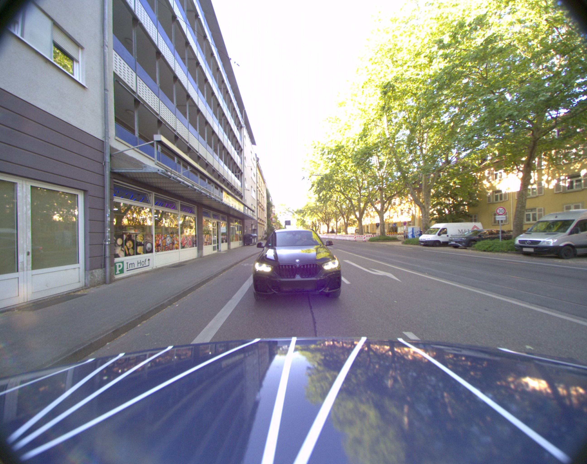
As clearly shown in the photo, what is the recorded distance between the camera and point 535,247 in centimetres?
1137

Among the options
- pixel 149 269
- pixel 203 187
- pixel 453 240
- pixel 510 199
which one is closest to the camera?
pixel 149 269

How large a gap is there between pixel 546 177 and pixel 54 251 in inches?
1468

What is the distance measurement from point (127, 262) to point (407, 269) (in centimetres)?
1030

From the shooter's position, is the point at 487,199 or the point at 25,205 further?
the point at 487,199

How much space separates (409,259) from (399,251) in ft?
14.4

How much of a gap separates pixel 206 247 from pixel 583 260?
20951 mm

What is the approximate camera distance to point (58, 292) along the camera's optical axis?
4.62m

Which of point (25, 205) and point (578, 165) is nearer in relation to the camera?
point (25, 205)

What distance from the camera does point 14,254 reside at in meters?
3.86

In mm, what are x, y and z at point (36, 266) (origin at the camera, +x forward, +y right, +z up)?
(4232, -5309, -663)

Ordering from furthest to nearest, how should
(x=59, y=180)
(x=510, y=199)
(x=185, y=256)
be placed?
(x=510, y=199)
(x=185, y=256)
(x=59, y=180)

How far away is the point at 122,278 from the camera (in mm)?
6430

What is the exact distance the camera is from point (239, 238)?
22.8 meters

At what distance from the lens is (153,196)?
26.3ft

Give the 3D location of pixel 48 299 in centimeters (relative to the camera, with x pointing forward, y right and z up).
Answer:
(441, -527, -140)

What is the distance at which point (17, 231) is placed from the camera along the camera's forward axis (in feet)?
12.9

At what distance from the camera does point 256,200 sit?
3522 centimetres

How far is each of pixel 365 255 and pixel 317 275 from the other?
10.7 metres

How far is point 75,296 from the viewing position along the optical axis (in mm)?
4928

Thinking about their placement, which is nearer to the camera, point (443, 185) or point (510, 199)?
point (510, 199)

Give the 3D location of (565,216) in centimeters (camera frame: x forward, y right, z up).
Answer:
(1143, 1500, 99)

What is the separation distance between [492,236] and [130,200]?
80.8 feet
